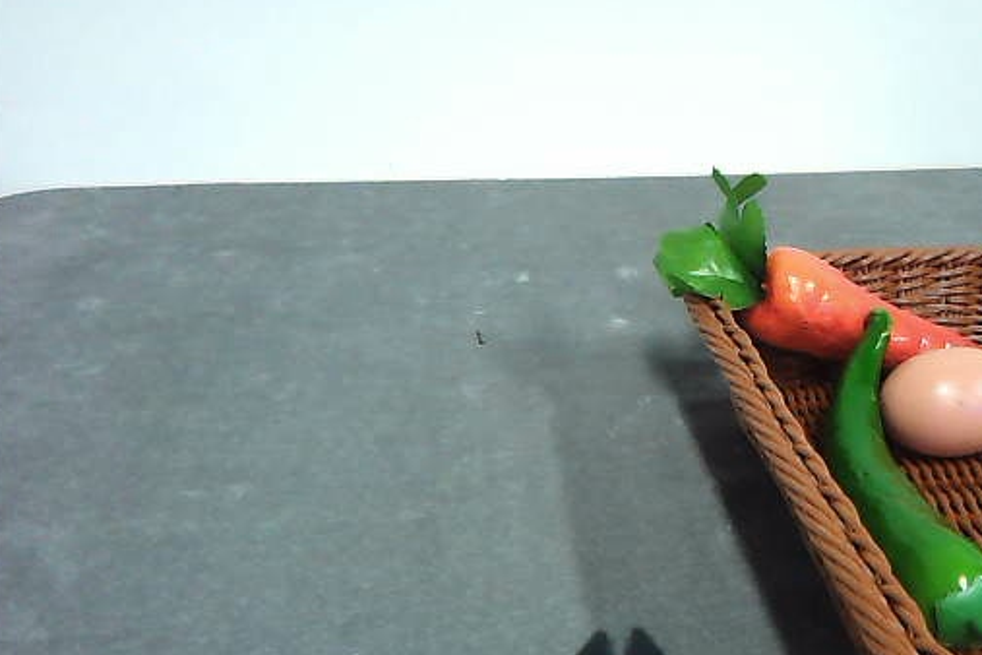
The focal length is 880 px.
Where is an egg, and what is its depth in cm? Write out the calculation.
Position in the image: (951, 402)
Opposite edges: (954, 347), (954, 456)
Size in pixels = 456 - 347 = 109 px
Actual size ≈ 4.4 cm
Depth = focal length · actual size / size in pixels = 880 · 4.4 / 109 = 35.5 cm
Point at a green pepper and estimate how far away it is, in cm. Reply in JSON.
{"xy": [961, 592], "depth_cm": 25.0}
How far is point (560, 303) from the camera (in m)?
0.530
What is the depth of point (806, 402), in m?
0.411
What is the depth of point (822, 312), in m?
0.375
